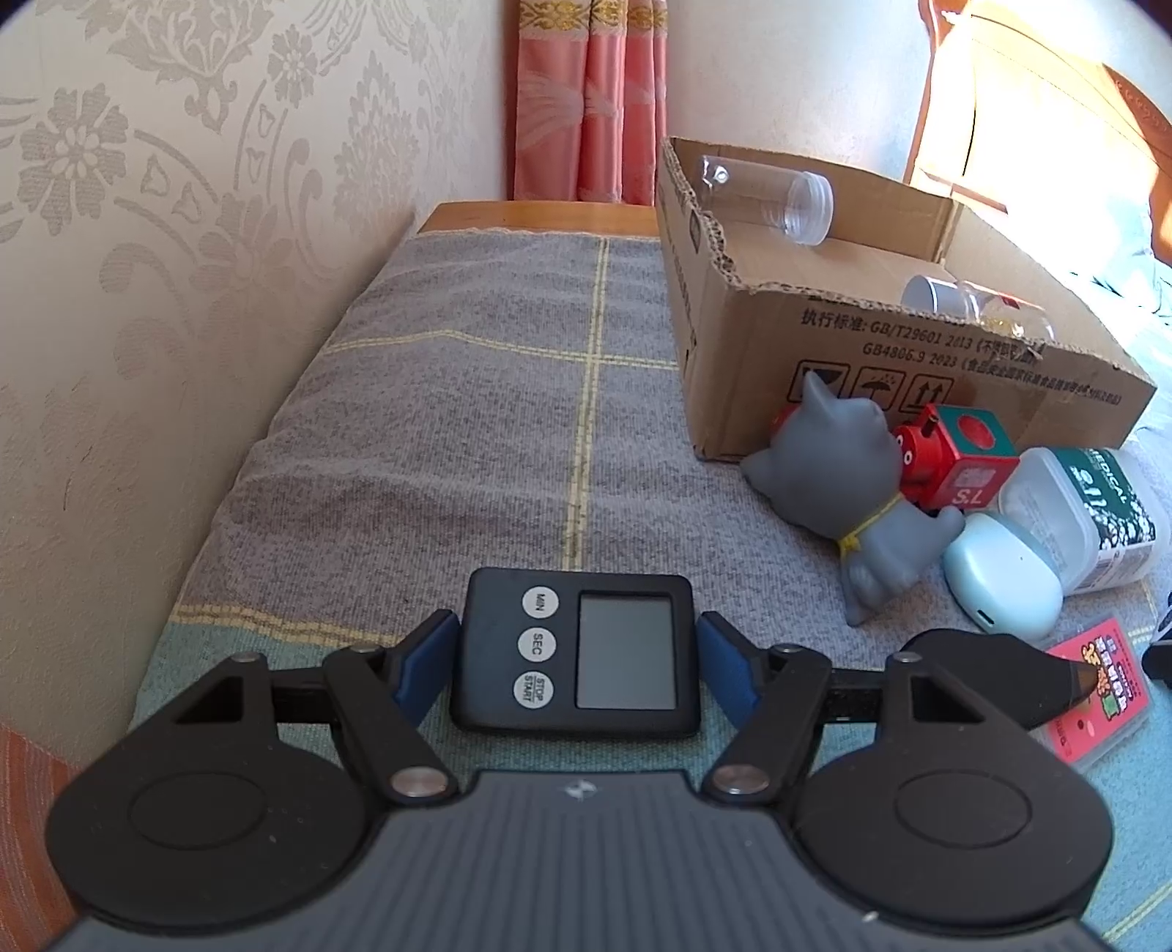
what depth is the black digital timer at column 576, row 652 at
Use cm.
The depth is 13.7cm.

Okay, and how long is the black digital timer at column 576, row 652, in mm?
Roughly 63mm.

